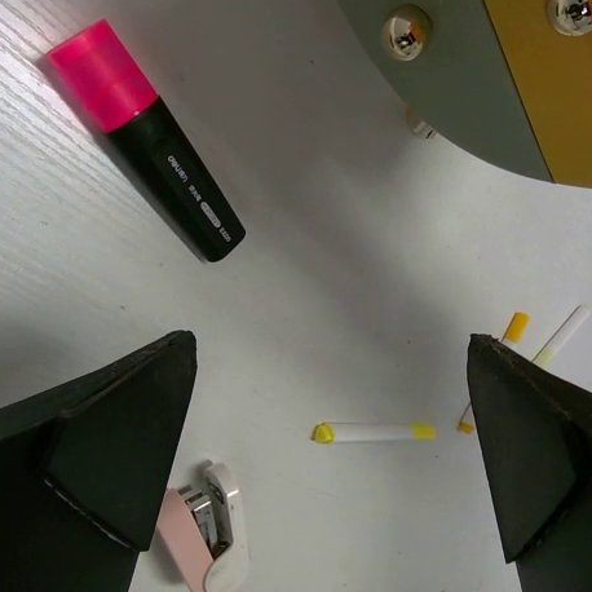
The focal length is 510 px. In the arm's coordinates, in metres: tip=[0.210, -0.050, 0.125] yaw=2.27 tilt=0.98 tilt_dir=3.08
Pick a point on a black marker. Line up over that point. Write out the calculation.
Black marker: at (93, 62)
Spot straight below the gripper: (153, 281)
Offset right in the image ≈ -0.022 m
Offset up in the image ≈ 0.088 m
Image right, in the arm's axes = (cos(yaw), sin(yaw)) = (cos(2.27), sin(2.27)) = (-0.644, 0.765)
Image up, in the arm's axes = (-sin(yaw), cos(yaw)) = (-0.765, -0.644)
Move = offset right × image right + offset up × image up = -0.022 × (-0.644, 0.765) + 0.088 × (-0.765, -0.644) = (-0.053, -0.074) m
Goal = tip + move = (0.210, -0.050) + (-0.053, -0.074) = (0.157, -0.124) m
Length of the move = √((-0.053)² + (-0.074)²) = 0.091 m
Already lined up (within 0.02 m)? 0.091 ≥ 0.02, so no
